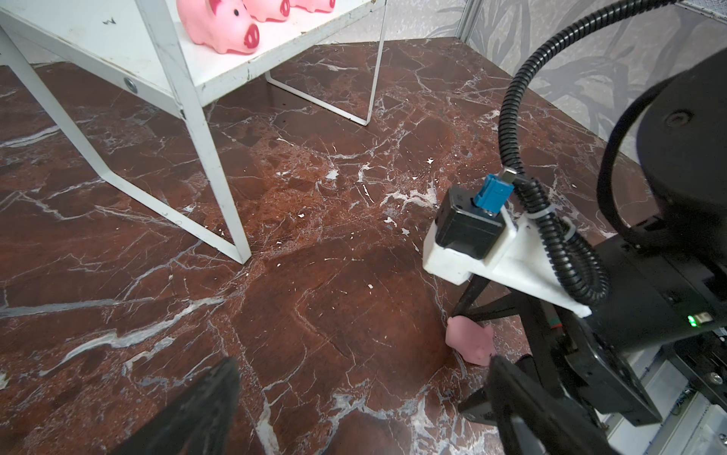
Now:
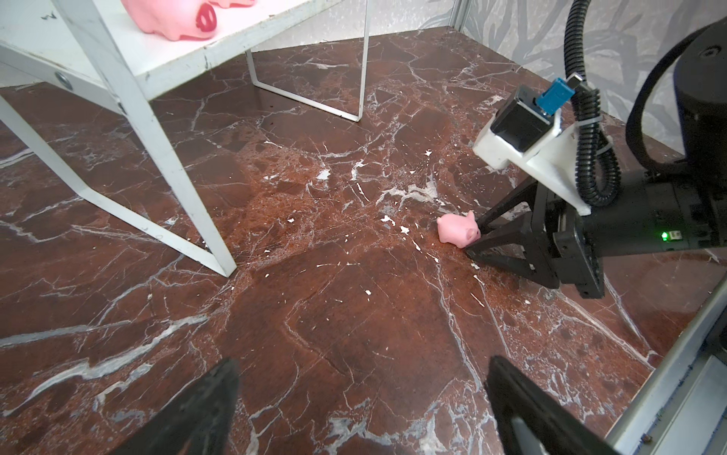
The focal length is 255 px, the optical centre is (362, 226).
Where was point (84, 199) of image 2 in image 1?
[106, 181]
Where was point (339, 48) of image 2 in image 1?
[350, 51]
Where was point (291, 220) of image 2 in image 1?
[301, 215]
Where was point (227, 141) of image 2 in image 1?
[241, 136]
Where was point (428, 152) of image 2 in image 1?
[430, 161]
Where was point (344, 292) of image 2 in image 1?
[348, 285]
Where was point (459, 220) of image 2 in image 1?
hidden
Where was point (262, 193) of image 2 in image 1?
[274, 187]
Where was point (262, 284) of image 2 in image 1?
[275, 273]
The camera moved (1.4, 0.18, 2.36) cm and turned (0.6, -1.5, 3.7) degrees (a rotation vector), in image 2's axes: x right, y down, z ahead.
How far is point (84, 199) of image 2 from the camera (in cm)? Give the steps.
Match in image 1: (106, 181)
Lens distortion: small
Without the rotation = (106, 181) rotated by (-0.6, 1.5, -3.7) degrees = (117, 201)
Disparity in x = 117 - 84 = 33 px
Pixels from centre = 117 - 362 = -245 px
Depth = (focal length * move right - pixels from centre * move ahead) / disparity = (255 * 1.4 - (-245) * 2.36) / 33 = (357 - (-578.2)) / 33 = 935.2 / 33 = 28.3 cm
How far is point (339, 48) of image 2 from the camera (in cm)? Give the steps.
Match in image 1: (350, 51)
Lens distortion: small, but non-square pixels can throw off triangulation
Estimated depth: about 56.3 cm
